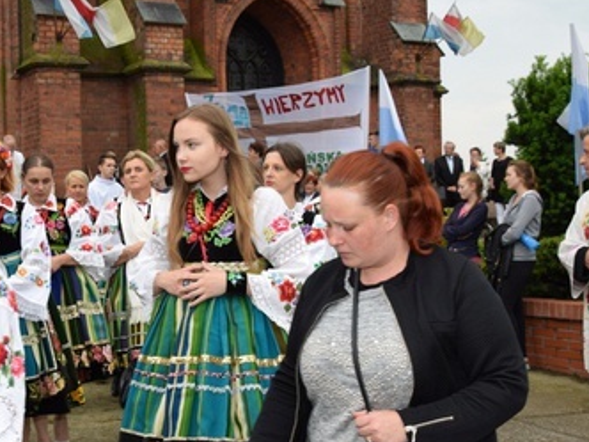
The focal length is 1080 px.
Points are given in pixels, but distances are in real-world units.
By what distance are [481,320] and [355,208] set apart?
1.33ft

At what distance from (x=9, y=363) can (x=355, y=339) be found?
0.87 meters

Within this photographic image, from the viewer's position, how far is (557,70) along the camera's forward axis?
11.5 m

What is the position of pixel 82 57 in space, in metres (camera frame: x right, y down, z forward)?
(-3.45, -2.66, 17.35)

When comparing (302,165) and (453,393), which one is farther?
(302,165)

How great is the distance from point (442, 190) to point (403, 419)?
643 inches

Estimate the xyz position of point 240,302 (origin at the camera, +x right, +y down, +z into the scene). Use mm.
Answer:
(-221, 332, 4369)

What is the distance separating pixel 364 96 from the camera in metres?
13.6

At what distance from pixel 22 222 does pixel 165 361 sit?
2.27 m

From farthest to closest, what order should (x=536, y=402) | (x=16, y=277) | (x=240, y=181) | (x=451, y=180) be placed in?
(x=451, y=180), (x=536, y=402), (x=16, y=277), (x=240, y=181)

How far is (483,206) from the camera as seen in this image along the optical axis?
11.0 metres

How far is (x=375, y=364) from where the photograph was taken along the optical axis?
2674mm

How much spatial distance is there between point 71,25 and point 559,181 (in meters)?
8.78

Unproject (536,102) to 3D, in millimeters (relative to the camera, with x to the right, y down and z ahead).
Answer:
(2489, -1227, 11537)

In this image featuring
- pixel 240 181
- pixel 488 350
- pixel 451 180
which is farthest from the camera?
pixel 451 180

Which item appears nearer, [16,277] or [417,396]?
[417,396]

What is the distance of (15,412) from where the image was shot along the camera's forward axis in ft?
8.73

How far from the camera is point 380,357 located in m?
2.67

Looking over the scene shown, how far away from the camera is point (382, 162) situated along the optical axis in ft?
9.14

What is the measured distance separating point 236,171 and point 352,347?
1.73 meters

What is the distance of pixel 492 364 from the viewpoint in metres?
2.62

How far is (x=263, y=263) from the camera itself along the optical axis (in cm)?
440

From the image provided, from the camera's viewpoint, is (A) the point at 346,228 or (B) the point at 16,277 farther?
(B) the point at 16,277
